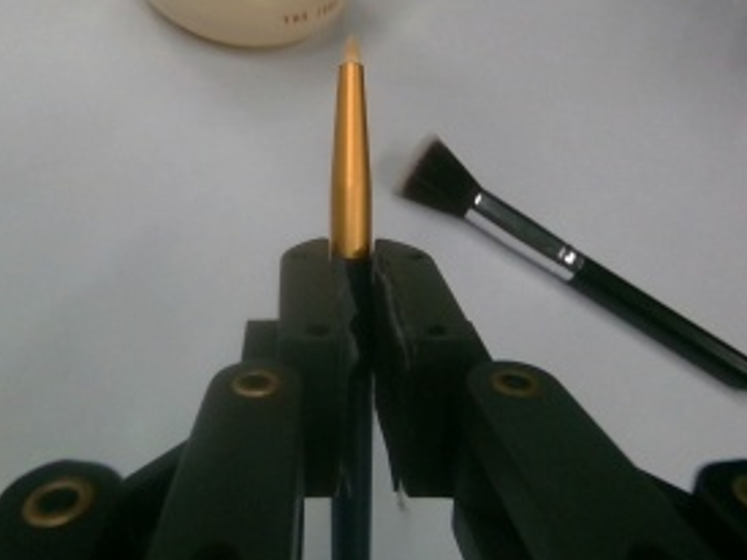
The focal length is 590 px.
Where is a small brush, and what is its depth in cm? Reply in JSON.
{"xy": [441, 186], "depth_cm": 22.1}
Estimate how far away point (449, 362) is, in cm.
6.7
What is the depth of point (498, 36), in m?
0.303
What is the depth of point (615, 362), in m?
0.206
